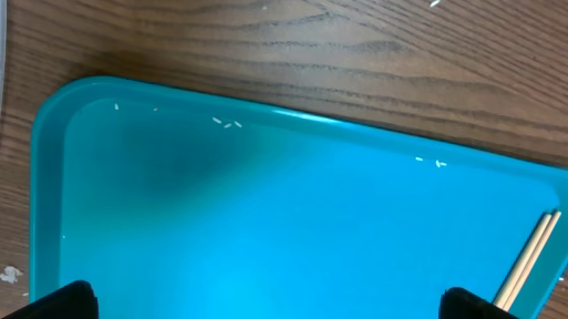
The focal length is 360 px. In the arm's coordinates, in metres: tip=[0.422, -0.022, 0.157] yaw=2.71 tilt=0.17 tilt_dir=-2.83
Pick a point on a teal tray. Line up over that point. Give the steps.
Teal tray: pixel (271, 238)
Going straight down, the gripper lands at: (238, 144)
Offset right in the image ≈ 0.024 m
Offset up in the image ≈ -0.075 m
Image right, in the arm's axes = (cos(yaw), sin(yaw)) = (cos(2.71), sin(2.71)) = (-0.908, 0.418)
Image up, in the arm's axes = (-sin(yaw), cos(yaw)) = (-0.418, -0.908)
Move = offset right × image right + offset up × image up = 0.024 × (-0.908, 0.418) + (-0.075) × (-0.418, -0.908) = (0.010, 0.078) m
Target = tip + move = (0.422, -0.022) + (0.010, 0.078) = (0.432, 0.056) m
Length of the move = √(0.010² + 0.078²) = 0.079 m
Lined up before the move (within 0.02 m)? 0.079 ≥ 0.02, so no
